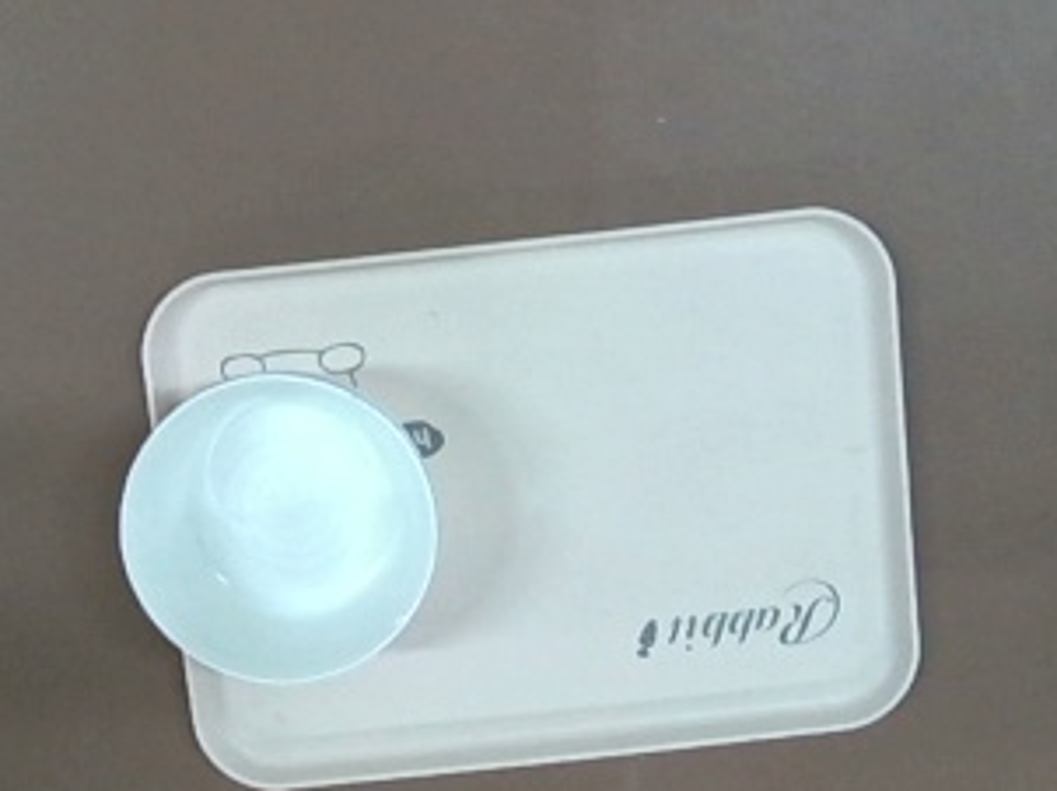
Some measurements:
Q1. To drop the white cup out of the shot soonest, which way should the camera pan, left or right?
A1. Right.

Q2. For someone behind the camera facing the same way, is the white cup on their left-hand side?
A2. Yes.

